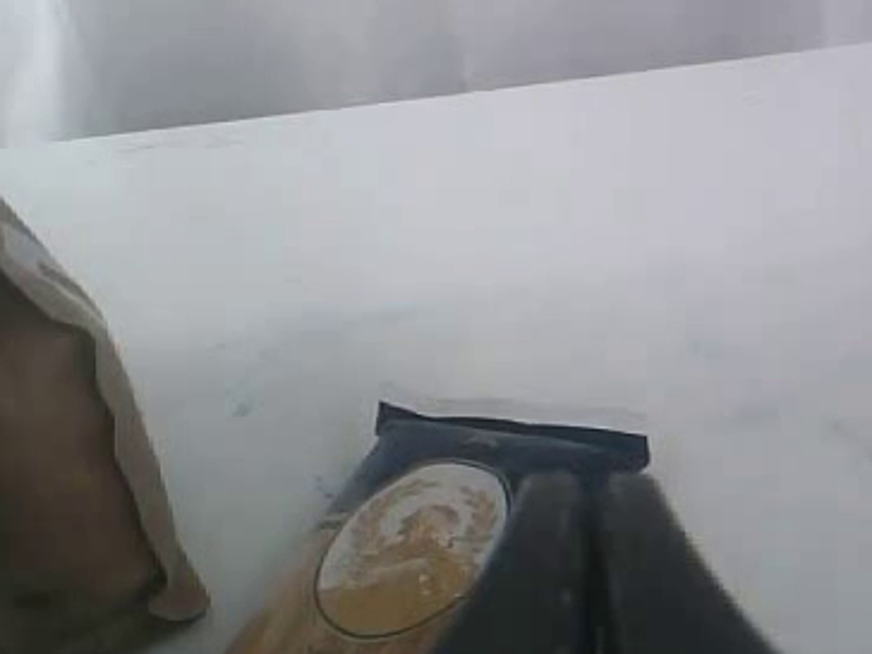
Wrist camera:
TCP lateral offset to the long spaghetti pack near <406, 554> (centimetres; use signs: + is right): -5
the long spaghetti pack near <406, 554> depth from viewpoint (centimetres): 35
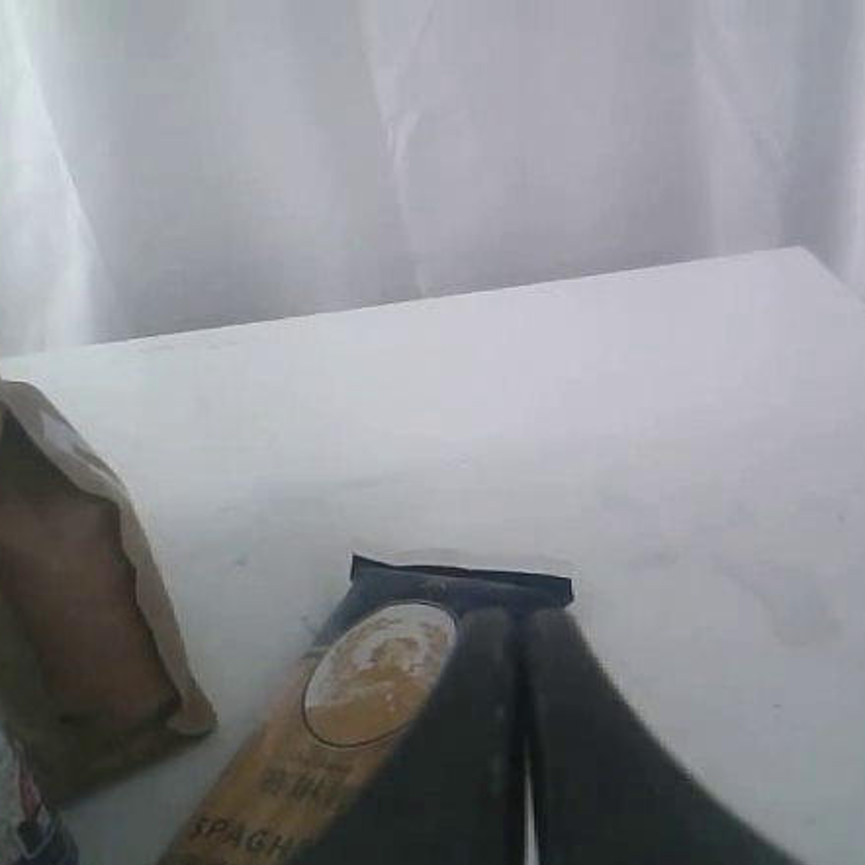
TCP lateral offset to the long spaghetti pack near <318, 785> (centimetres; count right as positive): -6
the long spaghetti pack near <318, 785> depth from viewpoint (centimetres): 31
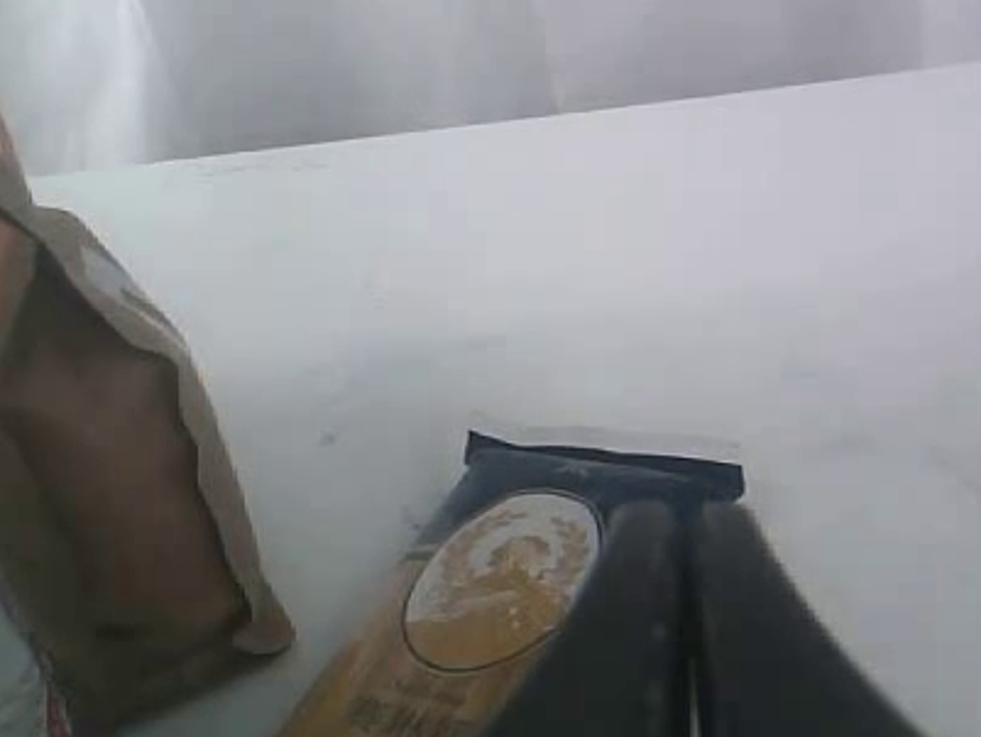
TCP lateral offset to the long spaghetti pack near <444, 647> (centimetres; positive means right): -6
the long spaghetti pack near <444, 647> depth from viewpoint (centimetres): 33
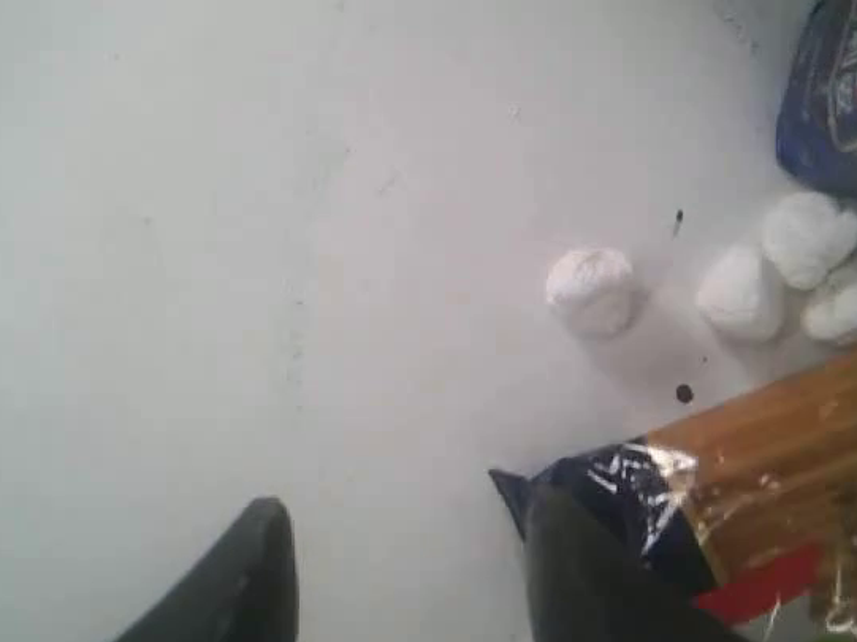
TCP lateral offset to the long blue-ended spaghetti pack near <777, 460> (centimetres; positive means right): +8
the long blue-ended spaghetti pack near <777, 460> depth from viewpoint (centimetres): 17
